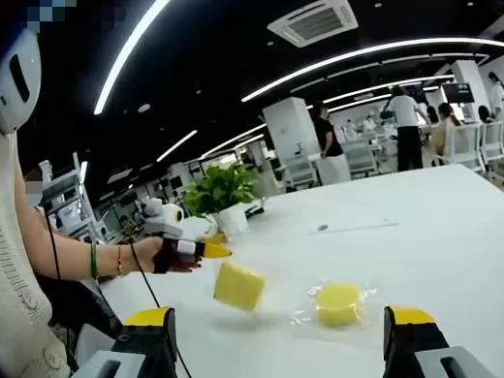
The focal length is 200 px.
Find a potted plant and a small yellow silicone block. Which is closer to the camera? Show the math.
Potted plant: pixel (216, 195), depth ≈ 79.5 cm
Small yellow silicone block: pixel (237, 286), depth ≈ 35.3 cm
Comparison: 35.3 < 79.5
Closer to the camera: small yellow silicone block
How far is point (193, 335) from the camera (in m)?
0.37
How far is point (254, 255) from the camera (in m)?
0.67
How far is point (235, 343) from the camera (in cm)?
32.6
